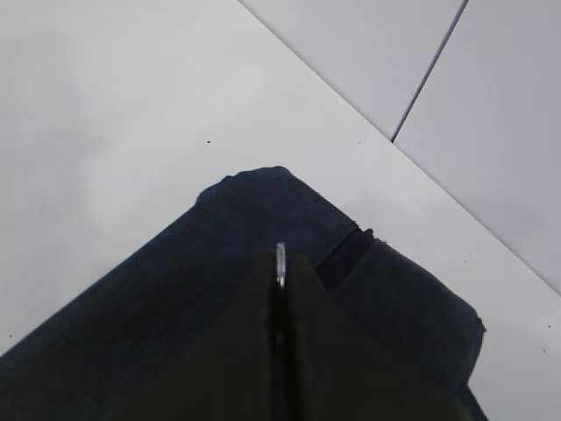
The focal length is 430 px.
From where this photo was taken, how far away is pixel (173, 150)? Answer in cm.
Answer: 40.9 centimetres.
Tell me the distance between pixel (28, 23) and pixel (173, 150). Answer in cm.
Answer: 25.7 centimetres.
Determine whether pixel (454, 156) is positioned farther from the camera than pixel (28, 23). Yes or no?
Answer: No.
